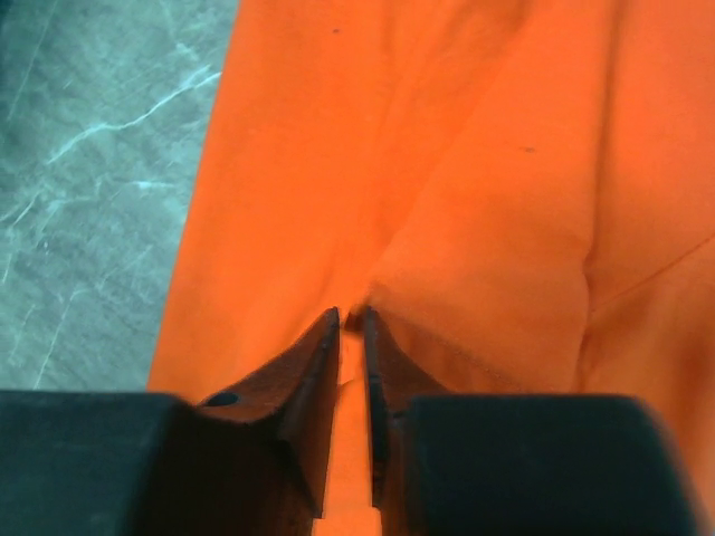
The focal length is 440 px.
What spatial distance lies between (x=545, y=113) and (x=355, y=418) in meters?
0.146

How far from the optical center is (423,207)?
0.558ft

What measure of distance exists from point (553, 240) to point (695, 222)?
0.046 metres

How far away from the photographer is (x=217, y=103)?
19.4cm

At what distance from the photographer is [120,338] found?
235 mm

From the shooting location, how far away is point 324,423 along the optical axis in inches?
4.39

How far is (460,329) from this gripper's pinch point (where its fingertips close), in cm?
4.6

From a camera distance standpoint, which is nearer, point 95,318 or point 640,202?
point 640,202

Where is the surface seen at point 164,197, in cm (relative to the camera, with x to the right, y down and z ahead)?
(-9.9, -3.4, 21.5)

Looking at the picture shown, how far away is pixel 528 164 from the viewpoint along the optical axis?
6.15 inches

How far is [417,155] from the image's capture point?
17.0 cm

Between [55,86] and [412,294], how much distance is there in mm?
213

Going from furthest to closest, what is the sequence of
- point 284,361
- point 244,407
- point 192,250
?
point 192,250 > point 284,361 > point 244,407

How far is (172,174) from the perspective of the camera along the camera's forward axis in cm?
21.2

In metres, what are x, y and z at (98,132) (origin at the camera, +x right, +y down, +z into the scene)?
(-0.136, -0.068, 0.221)

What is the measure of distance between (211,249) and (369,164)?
0.085 meters

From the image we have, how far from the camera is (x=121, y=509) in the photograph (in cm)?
3.0

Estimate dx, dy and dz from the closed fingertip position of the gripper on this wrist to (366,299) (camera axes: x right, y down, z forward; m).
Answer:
(0.006, -0.005, 0.029)

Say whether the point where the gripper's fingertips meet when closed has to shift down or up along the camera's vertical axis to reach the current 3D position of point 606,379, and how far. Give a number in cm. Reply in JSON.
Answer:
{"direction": "down", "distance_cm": 2.4}

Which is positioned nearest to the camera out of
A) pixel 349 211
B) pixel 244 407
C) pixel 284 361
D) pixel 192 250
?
pixel 244 407

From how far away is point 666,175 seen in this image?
14.8 centimetres

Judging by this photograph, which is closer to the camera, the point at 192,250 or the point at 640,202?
the point at 640,202

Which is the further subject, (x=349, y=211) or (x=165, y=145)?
(x=165, y=145)

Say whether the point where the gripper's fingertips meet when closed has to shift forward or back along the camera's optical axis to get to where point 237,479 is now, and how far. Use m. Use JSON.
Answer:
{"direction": "back", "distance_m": 0.097}

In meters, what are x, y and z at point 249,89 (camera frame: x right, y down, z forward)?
(-0.051, -0.076, 0.189)

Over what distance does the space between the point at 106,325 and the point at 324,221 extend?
14.3 cm

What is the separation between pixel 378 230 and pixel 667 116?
107 millimetres
